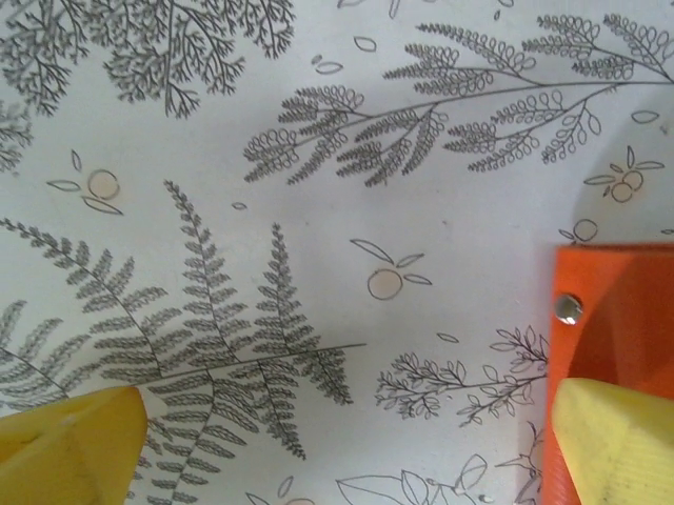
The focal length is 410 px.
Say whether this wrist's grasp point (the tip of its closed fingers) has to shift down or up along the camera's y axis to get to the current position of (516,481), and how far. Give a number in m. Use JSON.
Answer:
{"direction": "down", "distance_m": 0.027}

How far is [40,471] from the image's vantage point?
2.54 inches

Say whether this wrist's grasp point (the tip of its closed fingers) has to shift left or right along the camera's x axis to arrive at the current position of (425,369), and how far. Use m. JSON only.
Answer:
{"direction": "right", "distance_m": 0.020}

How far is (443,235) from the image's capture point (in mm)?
102

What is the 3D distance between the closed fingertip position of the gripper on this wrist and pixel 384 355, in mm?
17

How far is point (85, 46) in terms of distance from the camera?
96mm

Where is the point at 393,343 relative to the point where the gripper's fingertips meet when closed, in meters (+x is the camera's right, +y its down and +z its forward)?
(0.012, -0.011, 0.011)

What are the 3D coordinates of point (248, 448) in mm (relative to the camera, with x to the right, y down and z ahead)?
(-24, 52, 107)

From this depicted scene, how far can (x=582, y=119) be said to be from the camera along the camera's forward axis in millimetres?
100

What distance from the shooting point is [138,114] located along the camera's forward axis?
98mm

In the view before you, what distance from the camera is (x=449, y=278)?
0.103 metres

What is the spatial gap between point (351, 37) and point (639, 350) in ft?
0.322

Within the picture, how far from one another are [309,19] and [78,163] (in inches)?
2.59

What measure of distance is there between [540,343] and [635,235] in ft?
0.119

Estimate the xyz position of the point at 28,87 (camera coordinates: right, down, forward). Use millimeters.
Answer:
(-75, -40, 97)

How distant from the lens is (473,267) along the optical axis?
10.3 centimetres

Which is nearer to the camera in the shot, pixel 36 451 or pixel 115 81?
pixel 36 451

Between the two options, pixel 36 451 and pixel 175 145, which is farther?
pixel 175 145

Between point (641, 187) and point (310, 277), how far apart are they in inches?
3.38

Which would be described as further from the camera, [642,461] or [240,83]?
[240,83]

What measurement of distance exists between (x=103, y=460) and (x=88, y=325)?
0.120 ft

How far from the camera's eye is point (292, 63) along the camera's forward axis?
0.097 m

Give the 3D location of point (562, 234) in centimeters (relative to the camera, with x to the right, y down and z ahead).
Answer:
(5.6, -0.5, 10.2)

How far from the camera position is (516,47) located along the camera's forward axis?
98 mm

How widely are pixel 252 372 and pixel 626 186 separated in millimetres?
105
